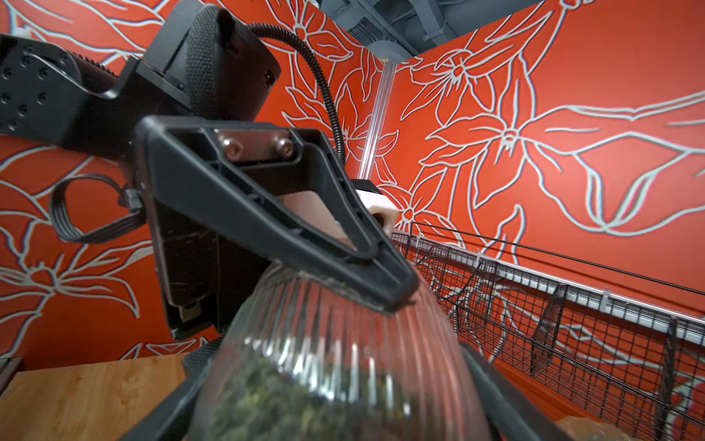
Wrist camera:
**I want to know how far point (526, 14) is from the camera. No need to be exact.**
56 cm

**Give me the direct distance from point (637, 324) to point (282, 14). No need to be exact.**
94 cm

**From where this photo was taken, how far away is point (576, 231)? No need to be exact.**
43 cm

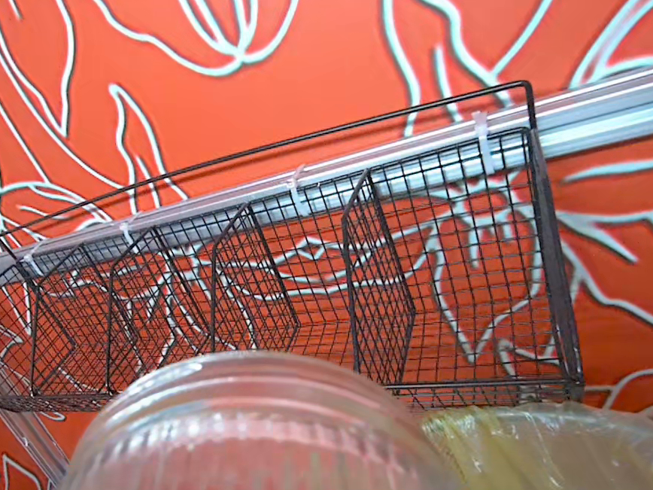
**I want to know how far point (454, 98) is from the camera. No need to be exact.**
38 cm

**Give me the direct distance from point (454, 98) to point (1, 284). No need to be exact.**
60 cm

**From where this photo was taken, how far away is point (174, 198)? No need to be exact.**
49 cm

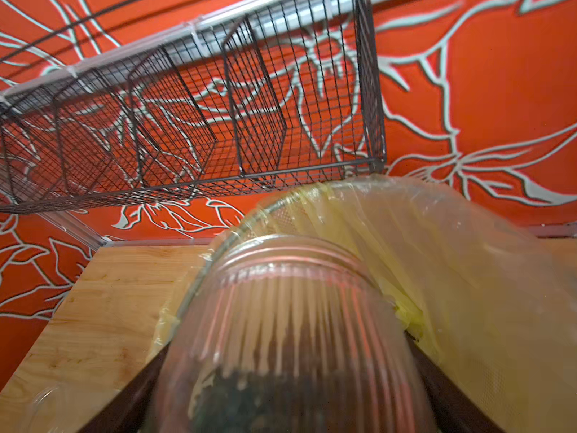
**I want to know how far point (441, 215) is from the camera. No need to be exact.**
16 cm

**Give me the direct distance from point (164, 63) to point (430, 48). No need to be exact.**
31 cm

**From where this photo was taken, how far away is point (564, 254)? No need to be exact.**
38 cm

